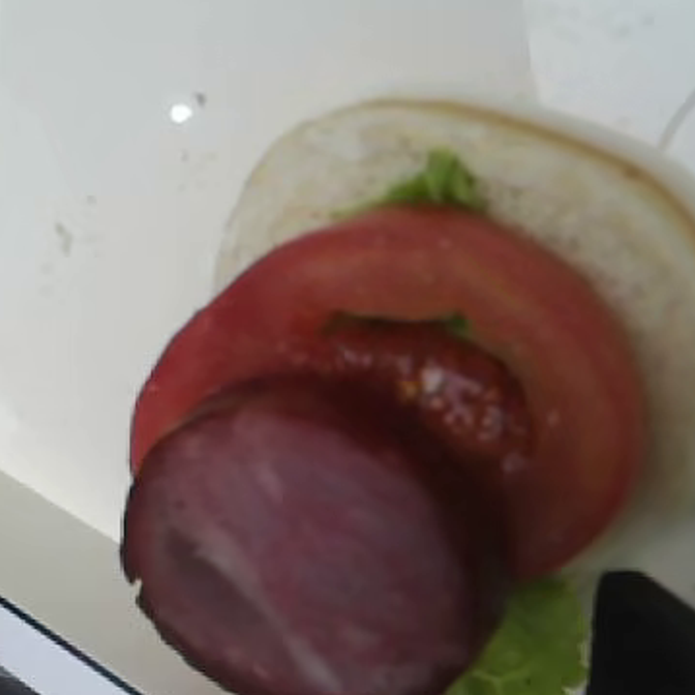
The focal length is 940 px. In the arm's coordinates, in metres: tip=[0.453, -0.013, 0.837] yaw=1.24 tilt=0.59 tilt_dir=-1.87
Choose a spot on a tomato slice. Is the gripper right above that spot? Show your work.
Tomato slice: at (546, 364)
Going straight down, the gripper lands at: (350, 581)
Gap right in the picture ≈ 0.020 m
Gap up in the picture ≈ 0.032 m
Picture right, in the arm's axes = (cos(yaw), sin(yaw)) = (cos(1.24), sin(1.24)) = (0.325, 0.946)
Picture up, in the arm's axes = (-sin(yaw), cos(yaw)) = (-0.946, 0.325)
Move = gap right × picture right + gap up × picture up = 0.020 × (0.325, 0.946) + 0.032 × (-0.946, 0.325) = (-0.024, 0.029) m
Goal = tip + move = (0.453, -0.013) + (-0.024, 0.029) = (0.429, 0.016) m
Length of the move = √((-0.024)² + 0.029²) = 0.038 m
Lined up (within 0.02 m)? 0.038 ≥ 0.02, so no
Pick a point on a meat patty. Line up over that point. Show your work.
Meat patty: at (302, 564)
Going straight down, the gripper lands at: (350, 581)
Gap right in the picture ≈ -0.008 m
Gap up in the picture ≈ 0.001 m
Picture right, in the arm's axes = (cos(yaw), sin(yaw)) = (cos(1.24), sin(1.24)) = (0.325, 0.946)
Picture up, in the arm's axes = (-sin(yaw), cos(yaw)) = (-0.946, 0.325)
Move = gap right × picture right + gap up × picture up = -0.008 × (0.325, 0.946) + 0.001 × (-0.946, 0.325) = (-0.004, -0.007) m
Goal = tip + move = (0.453, -0.013) + (-0.004, -0.007) = (0.449, -0.020) m
Length of the move = √((-0.004)² + (-0.007)²) = 0.008 m
Lined up before the move (within 0.02 m)? 0.008 < 0.02, so yes
